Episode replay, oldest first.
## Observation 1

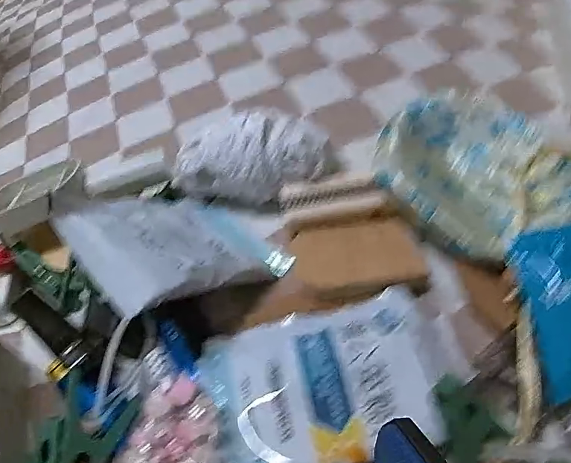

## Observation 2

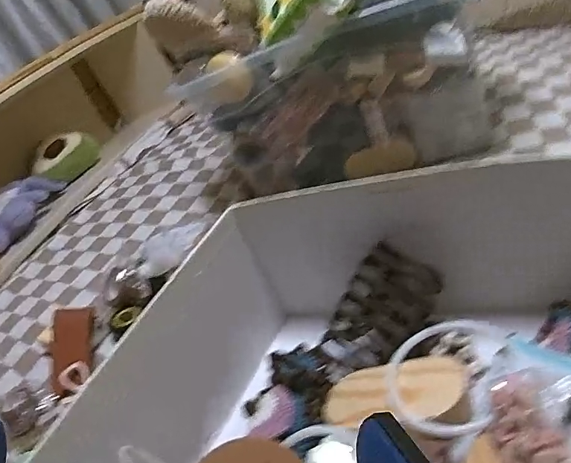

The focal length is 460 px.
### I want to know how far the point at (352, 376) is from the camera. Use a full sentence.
Looking through the camera, the point at (352, 376) is about 11.2 inches away.

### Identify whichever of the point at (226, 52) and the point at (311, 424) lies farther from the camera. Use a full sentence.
Comparing the point at (311, 424) and the point at (226, 52), the more distant object is the point at (226, 52).

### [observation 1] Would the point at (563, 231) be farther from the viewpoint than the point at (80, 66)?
no

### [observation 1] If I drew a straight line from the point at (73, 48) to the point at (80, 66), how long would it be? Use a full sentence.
distance from the point at (73, 48) to the point at (80, 66) is roughly 1.9 inches

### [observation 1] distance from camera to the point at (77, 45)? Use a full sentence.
Seen from the camera, the point at (77, 45) lies at a depth of 16.2 inches.

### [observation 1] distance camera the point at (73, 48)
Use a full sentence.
From where the picture was taken, the point at (73, 48) is about 16.1 inches away.

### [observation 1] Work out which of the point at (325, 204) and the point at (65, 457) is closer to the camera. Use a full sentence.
Between the point at (325, 204) and the point at (65, 457), the one closer to the camera is the point at (65, 457).

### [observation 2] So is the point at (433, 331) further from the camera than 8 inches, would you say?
yes

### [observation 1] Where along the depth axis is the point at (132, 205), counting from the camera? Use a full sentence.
The depth of the point at (132, 205) is 8.0 inches.

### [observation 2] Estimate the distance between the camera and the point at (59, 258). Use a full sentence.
In camera coordinates, the point at (59, 258) has a depth of 27.5 inches.

